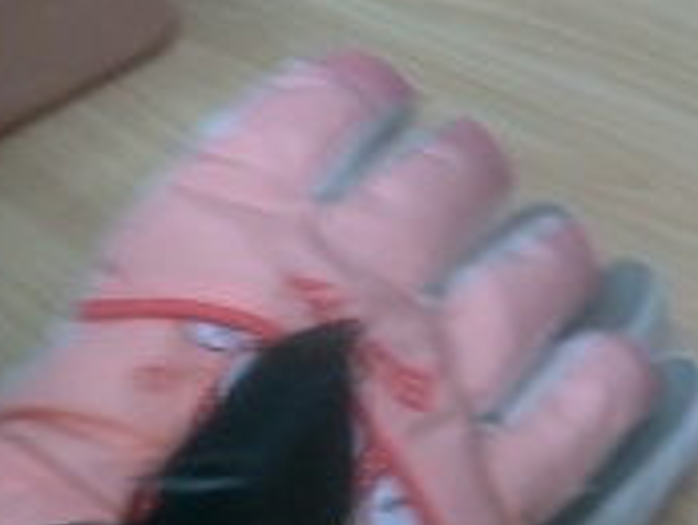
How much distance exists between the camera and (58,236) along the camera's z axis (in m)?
0.327

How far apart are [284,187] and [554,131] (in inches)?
6.78

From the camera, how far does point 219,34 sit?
412mm

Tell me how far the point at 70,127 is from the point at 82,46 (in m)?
0.033

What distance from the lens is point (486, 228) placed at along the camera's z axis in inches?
7.98

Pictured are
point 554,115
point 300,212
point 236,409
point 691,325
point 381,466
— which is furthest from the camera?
point 554,115

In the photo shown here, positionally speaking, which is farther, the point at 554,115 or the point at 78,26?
the point at 78,26

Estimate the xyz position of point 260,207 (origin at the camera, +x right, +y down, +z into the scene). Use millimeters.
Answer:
(-16, -10, 181)

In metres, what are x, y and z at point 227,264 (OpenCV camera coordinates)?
(-0.021, 0.001, 0.171)

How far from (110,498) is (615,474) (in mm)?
114

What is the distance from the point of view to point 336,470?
8.6 cm

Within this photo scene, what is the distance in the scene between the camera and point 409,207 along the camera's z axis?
7.39 inches

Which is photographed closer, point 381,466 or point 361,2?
point 381,466

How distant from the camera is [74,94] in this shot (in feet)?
1.277

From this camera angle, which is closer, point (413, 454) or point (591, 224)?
point (413, 454)

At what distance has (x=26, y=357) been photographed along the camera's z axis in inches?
11.31

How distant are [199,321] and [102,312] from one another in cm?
1.8

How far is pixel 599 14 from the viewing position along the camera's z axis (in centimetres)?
38.4

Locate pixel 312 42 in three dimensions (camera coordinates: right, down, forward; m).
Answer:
(-0.013, -0.094, 0.398)

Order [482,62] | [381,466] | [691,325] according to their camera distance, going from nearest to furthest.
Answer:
1. [381,466]
2. [691,325]
3. [482,62]

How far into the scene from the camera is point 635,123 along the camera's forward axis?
0.324 metres
